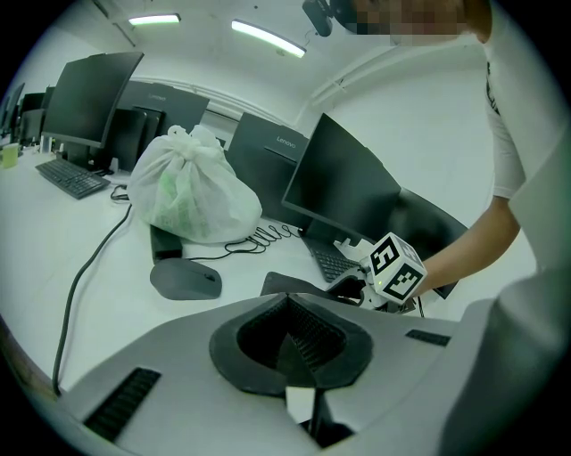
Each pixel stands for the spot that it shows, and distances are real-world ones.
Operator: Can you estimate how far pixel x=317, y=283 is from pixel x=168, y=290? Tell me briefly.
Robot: I'd say 31.7 cm.
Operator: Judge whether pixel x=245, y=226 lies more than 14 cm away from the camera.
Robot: yes
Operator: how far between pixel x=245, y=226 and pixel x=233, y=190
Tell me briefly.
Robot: I get 8.8 cm.
